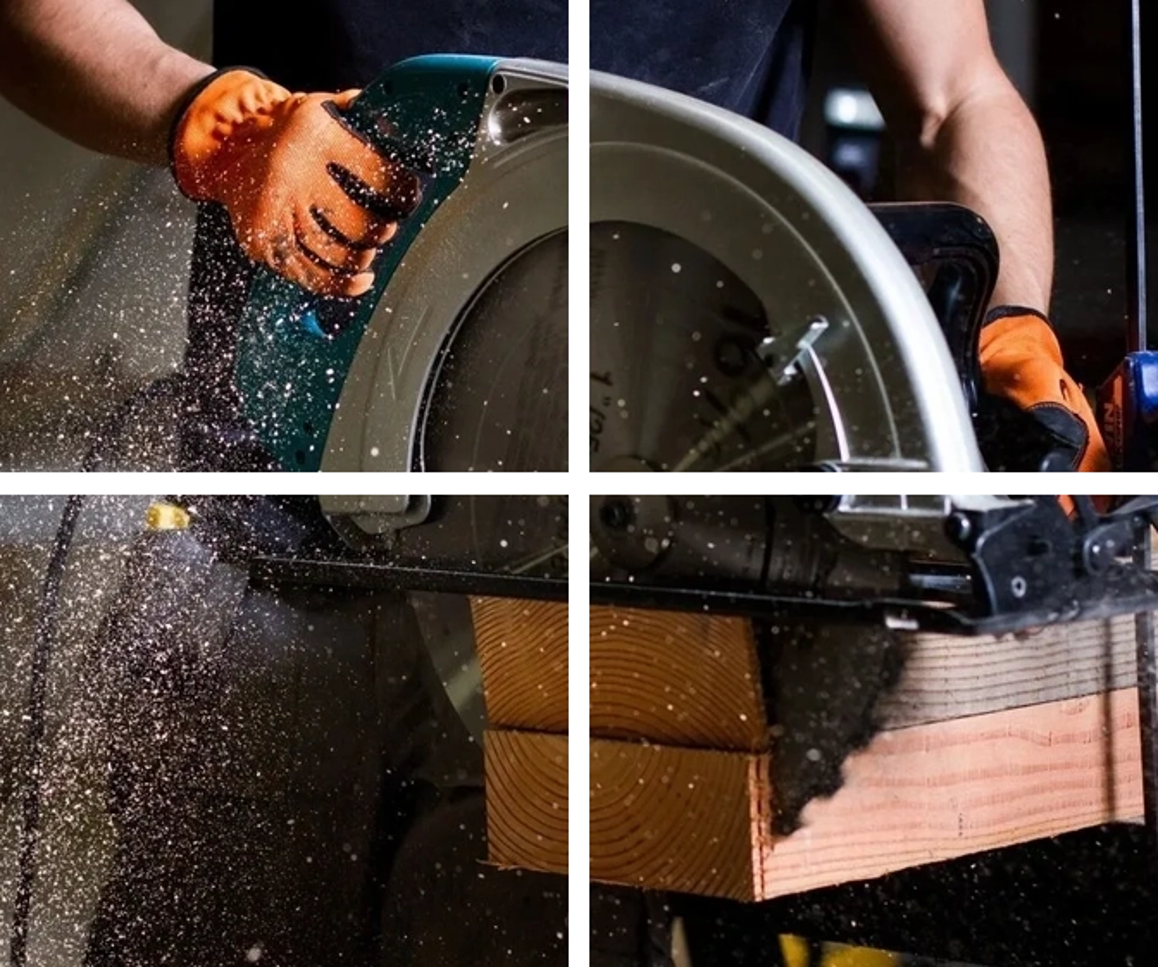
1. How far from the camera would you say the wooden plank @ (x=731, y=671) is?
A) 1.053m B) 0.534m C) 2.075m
A) 1.053m
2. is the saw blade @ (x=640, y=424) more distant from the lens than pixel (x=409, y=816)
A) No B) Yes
A) No
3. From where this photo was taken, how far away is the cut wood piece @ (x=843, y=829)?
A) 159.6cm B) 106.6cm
B) 106.6cm
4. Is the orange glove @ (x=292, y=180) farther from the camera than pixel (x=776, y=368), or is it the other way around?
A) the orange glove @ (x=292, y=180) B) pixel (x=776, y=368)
A) the orange glove @ (x=292, y=180)
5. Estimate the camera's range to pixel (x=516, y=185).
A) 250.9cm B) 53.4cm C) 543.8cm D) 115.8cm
D) 115.8cm
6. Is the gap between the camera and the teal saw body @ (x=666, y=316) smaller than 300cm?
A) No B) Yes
B) Yes
